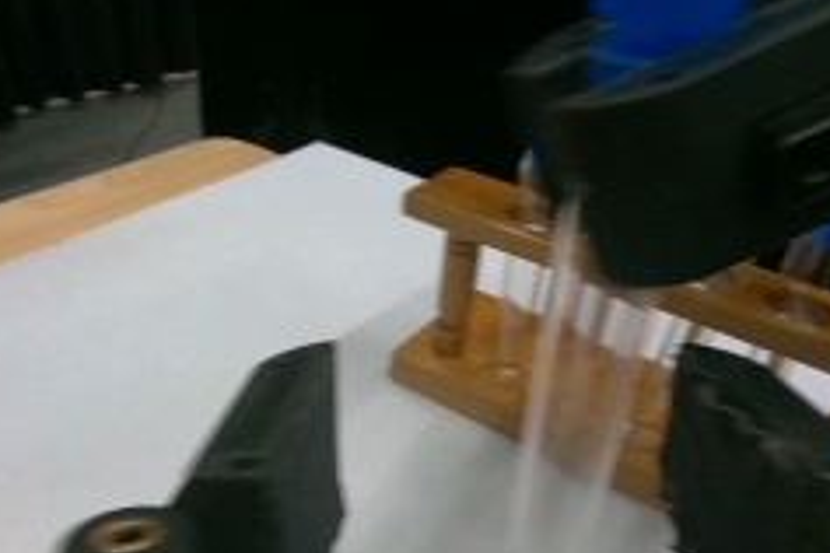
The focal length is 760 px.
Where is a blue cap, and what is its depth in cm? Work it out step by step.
Location: (663, 1)
Endpoints: (607, 21), (733, 21)
Apparent span = 733 - 607 = 126 px
Real span ≈ 1.4 cm
Distance = focal length * real span / apparent span = 760 * 1.4 / 126 = 8.4 cm
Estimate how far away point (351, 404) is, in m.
0.31
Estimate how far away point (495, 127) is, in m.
1.07
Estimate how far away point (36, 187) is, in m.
1.77
